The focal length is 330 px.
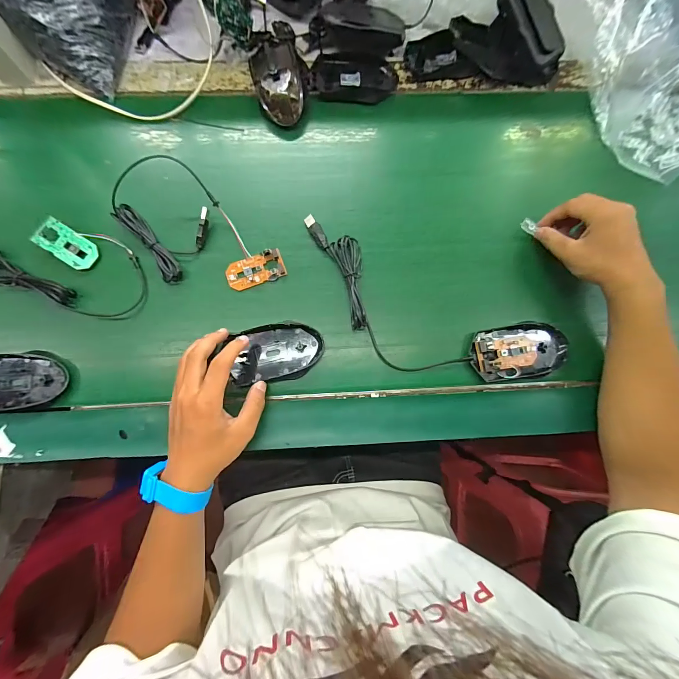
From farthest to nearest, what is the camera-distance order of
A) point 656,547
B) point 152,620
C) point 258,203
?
point 258,203
point 152,620
point 656,547

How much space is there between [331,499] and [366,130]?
0.503m

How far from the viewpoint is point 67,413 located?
0.362 metres

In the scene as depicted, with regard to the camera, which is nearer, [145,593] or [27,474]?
[145,593]

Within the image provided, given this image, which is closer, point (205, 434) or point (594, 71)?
point (205, 434)

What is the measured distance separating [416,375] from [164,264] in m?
0.322

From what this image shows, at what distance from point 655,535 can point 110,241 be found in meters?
0.623

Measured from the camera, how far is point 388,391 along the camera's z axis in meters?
0.376

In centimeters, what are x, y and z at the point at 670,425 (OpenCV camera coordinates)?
(30.7, 8.0, 30.1)

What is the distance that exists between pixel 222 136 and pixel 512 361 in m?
0.456

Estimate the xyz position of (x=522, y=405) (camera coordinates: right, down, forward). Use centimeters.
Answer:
(21.2, 7.7, 37.6)

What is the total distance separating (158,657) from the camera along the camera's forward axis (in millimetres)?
300

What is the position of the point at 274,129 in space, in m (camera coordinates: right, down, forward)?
(-0.087, -0.282, 0.436)

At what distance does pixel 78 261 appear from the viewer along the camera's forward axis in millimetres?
382

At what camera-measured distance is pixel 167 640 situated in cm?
31.0

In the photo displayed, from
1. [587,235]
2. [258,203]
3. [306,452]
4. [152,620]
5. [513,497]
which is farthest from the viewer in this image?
[513,497]

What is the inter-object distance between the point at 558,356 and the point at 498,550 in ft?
1.897

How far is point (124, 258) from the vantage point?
38.9 cm

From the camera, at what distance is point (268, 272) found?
1.281ft

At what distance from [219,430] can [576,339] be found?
0.442m

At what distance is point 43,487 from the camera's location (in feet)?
1.446

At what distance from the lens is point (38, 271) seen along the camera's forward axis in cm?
38.0

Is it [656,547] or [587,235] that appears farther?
[587,235]
